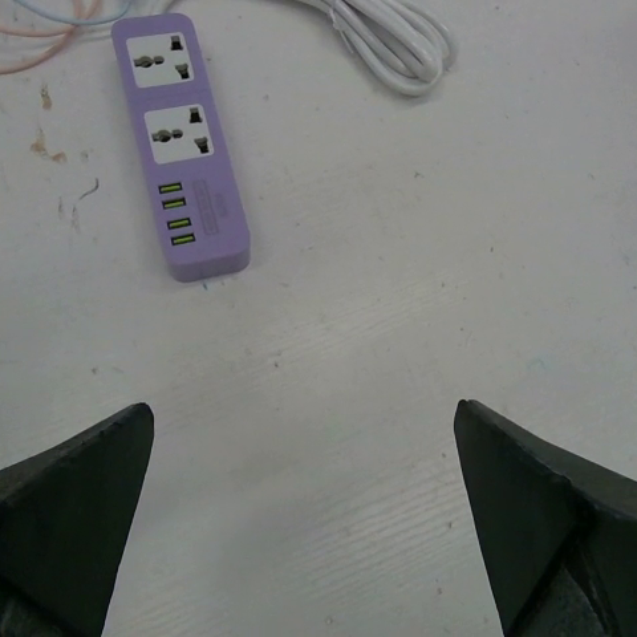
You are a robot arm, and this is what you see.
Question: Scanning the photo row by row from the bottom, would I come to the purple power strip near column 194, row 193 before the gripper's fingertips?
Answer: No.

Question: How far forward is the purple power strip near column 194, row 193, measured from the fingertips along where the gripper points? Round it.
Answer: Roughly 17 centimeters ahead of the tips.

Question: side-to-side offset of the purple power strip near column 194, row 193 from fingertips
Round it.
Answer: Approximately 7 centimeters to the left.

